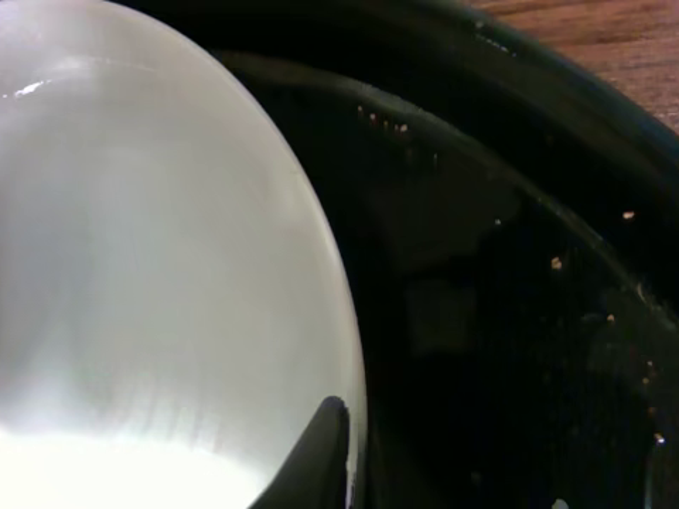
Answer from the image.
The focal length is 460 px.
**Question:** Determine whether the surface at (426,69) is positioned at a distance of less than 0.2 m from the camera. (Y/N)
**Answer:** Y

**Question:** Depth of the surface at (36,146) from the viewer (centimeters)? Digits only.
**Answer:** 14.0

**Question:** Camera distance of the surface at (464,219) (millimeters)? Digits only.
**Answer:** 99

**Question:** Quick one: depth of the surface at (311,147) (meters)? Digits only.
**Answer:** 0.111

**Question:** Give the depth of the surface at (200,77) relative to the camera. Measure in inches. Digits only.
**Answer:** 4.7

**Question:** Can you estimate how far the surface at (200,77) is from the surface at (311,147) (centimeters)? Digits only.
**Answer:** 3.6

